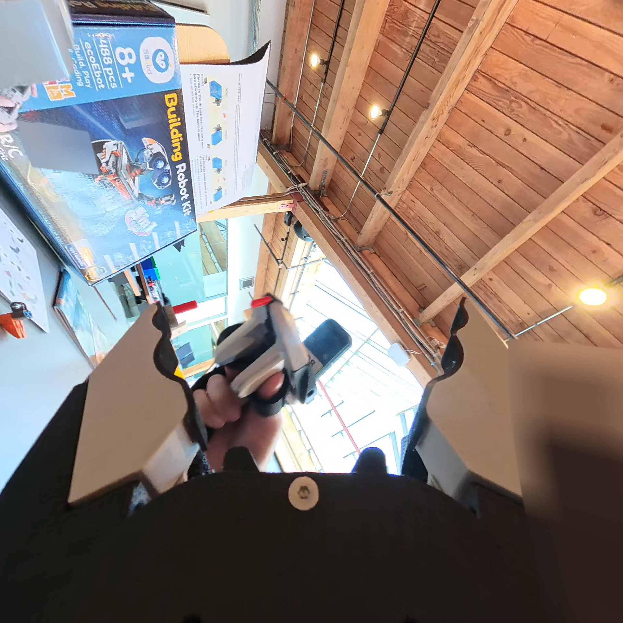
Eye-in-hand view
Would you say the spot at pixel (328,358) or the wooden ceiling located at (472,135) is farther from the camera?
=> My answer is the wooden ceiling located at (472,135).
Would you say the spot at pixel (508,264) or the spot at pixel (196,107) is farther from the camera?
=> My answer is the spot at pixel (508,264).
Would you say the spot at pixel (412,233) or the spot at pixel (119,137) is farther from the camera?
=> My answer is the spot at pixel (412,233).
